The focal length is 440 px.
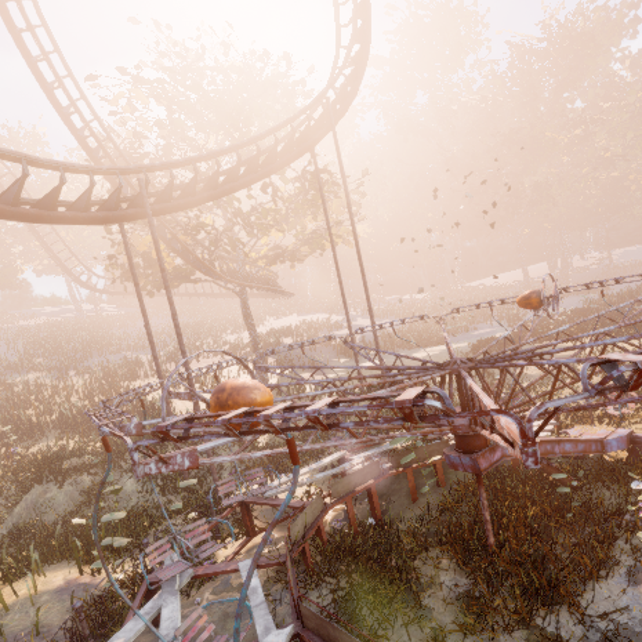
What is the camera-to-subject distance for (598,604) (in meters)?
5.42

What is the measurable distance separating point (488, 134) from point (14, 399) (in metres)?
59.0

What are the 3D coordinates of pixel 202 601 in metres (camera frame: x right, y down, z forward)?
(-2.22, 5.28, 7.91)

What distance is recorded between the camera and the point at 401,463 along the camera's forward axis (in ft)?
30.3

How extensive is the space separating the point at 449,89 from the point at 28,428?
64.9 m

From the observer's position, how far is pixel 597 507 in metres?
7.65

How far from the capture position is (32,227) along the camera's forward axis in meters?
42.3

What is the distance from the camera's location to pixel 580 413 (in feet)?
42.9

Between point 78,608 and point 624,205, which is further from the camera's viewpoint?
point 624,205

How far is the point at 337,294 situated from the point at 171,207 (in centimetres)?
4932

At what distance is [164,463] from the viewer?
3212 mm

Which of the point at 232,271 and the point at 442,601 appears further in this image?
the point at 232,271

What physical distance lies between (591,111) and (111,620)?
319 feet

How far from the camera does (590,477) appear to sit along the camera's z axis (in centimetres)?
890

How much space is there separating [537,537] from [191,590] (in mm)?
6349

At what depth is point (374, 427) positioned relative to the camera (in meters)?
6.24

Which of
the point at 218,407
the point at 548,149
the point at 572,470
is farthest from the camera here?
the point at 548,149

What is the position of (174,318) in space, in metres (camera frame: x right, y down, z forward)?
(-4.25, -0.01, 13.19)

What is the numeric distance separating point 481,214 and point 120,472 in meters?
53.8

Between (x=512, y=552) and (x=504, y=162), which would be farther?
(x=504, y=162)

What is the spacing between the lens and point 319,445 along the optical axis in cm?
435

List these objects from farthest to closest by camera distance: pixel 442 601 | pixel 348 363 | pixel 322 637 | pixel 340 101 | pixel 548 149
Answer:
pixel 548 149, pixel 348 363, pixel 340 101, pixel 442 601, pixel 322 637

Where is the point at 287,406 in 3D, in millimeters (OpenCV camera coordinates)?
(-189, 512, 2562)
